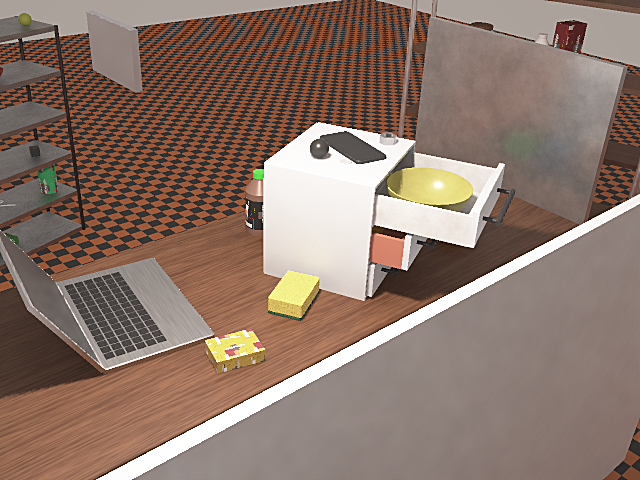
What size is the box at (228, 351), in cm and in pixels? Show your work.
Real size ≈ 9.4 cm
Edges: (209, 357), (260, 343)
Apparent size = √((260 - 209)² + (357 - 343)²) = 53 px
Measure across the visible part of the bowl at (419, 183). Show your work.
Real size ≈ 17.1 cm
Edges: (387, 177), (471, 195)
Apparent size = √((471 - 387)² + (195 - 177)²) = 86 px
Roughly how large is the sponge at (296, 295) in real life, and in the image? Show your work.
Real size ≈ 8.1 cm
Edges: (273, 290), (313, 300)
Apparent size = √((313 - 273)² + (300 - 290)²) = 41 px
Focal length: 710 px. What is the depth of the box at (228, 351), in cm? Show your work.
Depth = focal length · real size / apparent size = 710 · 9.4 / 53 = 125.9 cm
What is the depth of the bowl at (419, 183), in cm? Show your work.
Depth = focal length · real size / apparent size = 710 · 17.1 / 86 = 141.2 cm
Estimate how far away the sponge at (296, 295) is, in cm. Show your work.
Depth = focal length · real size / apparent size = 710 · 8.1 / 41 = 140.3 cm
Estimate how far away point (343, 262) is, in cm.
141.3
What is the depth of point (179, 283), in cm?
146.1
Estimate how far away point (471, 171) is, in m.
1.484
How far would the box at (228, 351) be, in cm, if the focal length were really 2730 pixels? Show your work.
Depth = focal length · real size / apparent size = 2730 · 9.4 / 53 = 484.2 cm
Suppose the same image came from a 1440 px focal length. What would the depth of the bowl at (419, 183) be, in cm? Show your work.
Depth = focal length · real size / apparent size = 1440 · 17.1 / 86 = 286.3 cm
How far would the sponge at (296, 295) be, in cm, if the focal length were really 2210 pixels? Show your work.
Depth = focal length · real size / apparent size = 2210 · 8.1 / 41 = 436.6 cm
